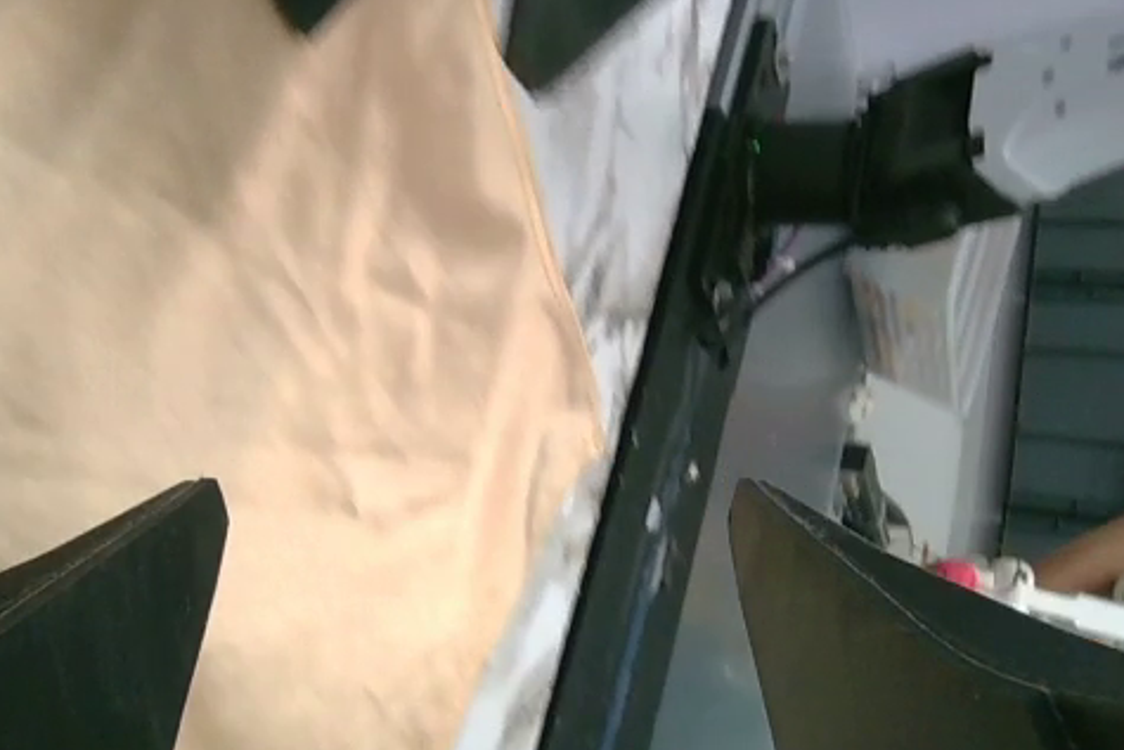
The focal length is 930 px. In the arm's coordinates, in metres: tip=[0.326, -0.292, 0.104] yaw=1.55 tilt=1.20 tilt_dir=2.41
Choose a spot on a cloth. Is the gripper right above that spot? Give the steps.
Cloth: pixel (100, 242)
Going straight down, the gripper lands at: (119, 455)
Gap right in the picture: about -0.004 m
Gap up in the picture: about 0.044 m
Picture right, in the arm's axes = (cos(yaw), sin(yaw)) = (cos(1.55), sin(1.55)) = (0.021, 1.000)
Picture up, in the arm's axes = (-sin(yaw), cos(yaw)) = (-1.000, 0.021)
Move = gap right * picture right + gap up * picture up = -0.004 * (0.021, 1.000) + 0.044 * (-1.000, 0.021) = (-0.044, -0.003) m
Target = tip + move = (0.326, -0.292) + (-0.044, -0.003) = (0.282, -0.295) m
Distance to move = sqrt((-0.044)^2 + (-0.003)^2) = 0.044 m
Lined up (within 0.02 m)? 0.044 >= 0.02, so no
